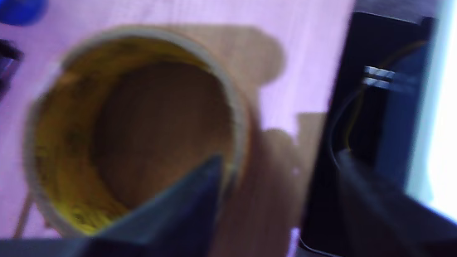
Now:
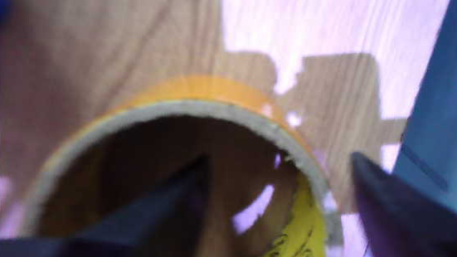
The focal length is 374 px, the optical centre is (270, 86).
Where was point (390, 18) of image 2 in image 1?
[311, 10]
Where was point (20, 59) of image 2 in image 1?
[48, 42]
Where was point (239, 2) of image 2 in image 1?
[201, 2]
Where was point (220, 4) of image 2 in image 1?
[188, 3]
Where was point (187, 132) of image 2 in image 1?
[160, 95]
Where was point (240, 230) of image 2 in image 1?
hidden
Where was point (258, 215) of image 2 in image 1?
hidden
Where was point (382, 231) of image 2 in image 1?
on the gripper
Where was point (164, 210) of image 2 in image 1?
on the gripper
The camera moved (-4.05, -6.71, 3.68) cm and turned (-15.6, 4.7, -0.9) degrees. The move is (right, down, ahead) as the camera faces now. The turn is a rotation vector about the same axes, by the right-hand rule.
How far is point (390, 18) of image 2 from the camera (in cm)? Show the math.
Same point in image 1: (311, 10)
Lens distortion: small
With the camera's turn undone = (311, 10) rotated by (15.6, -4.7, 0.9) degrees = (285, -104)
Parallax in y = -104 - 18 = -122 px
Pixels from centre = -104 - 86 = -190 px
Depth = (focal length · move down - pixels from centre · move ahead) / parallax = (374 · (-6.71) - (-190) · 3.68) / (-122) = (-2509.54 - (-699.2)) / (-122) = -1810.34 / (-122) = 14.8 cm
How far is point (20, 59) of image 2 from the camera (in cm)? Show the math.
Same point in image 1: (48, 42)
Lens distortion: small
With the camera's turn undone = (48, 42) rotated by (15.6, -4.7, 0.9) degrees = (-14, -78)
Parallax in y = -78 - 59 = -137 px
Pixels from centre = -78 - 86 = -164 px
Depth = (focal length · move down - pixels from centre · move ahead) / parallax = (374 · (-6.71) - (-164) · 3.68) / (-137) = (-2509.54 - (-603.52)) / (-137) = -1906.02 / (-137) = 13.9 cm
